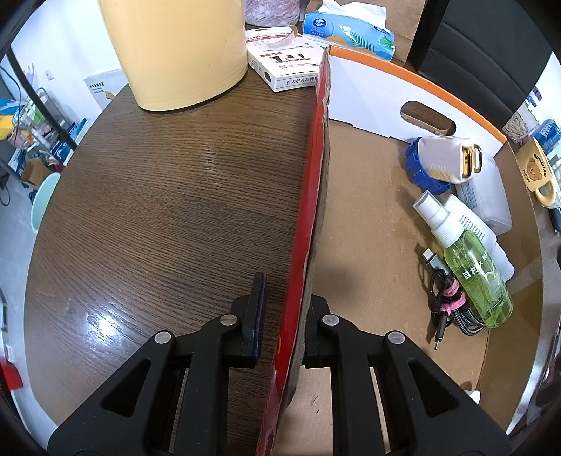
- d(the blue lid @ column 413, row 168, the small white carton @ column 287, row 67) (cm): 15.7
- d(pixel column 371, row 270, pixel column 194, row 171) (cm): 14.8
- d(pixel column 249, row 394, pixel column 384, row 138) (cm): 23.3
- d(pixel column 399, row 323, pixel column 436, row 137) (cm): 14.6
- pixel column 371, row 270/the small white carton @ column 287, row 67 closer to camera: pixel column 371, row 270
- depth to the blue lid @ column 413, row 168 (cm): 15.4
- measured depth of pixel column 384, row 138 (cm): 17.7
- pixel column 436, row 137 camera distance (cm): 13.2
